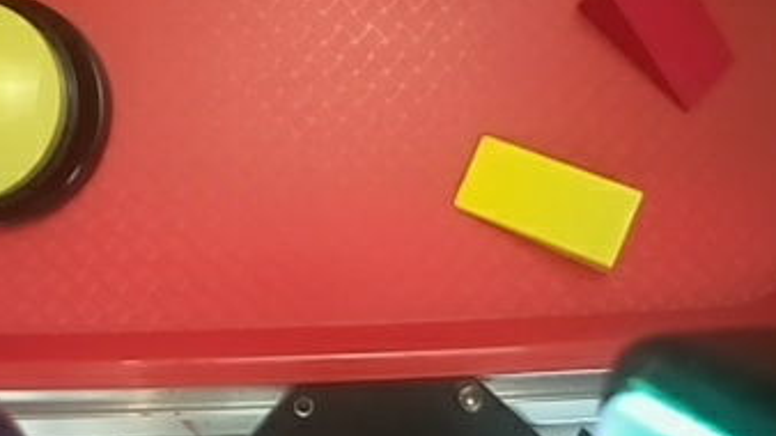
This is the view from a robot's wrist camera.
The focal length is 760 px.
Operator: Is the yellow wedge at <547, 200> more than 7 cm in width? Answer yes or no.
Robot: No.
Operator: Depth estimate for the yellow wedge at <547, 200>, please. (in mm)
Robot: 276 mm.
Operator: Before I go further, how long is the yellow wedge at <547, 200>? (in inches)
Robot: 2.4 in.
